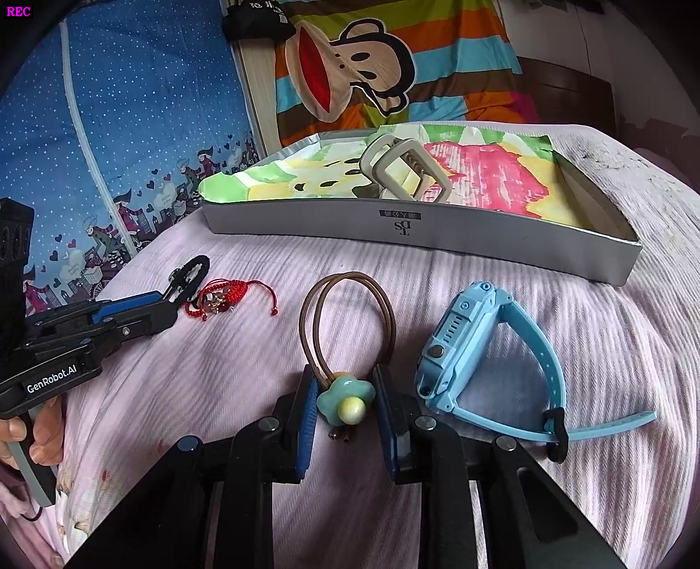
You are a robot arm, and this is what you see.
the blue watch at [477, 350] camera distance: 9 centimetres
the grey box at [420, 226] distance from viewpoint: 14 centimetres
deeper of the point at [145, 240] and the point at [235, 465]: the point at [145, 240]
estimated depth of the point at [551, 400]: 8 centimetres
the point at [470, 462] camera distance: 6 centimetres
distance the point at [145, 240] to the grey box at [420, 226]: 85 centimetres
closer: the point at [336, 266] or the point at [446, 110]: the point at [336, 266]
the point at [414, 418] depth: 8 centimetres
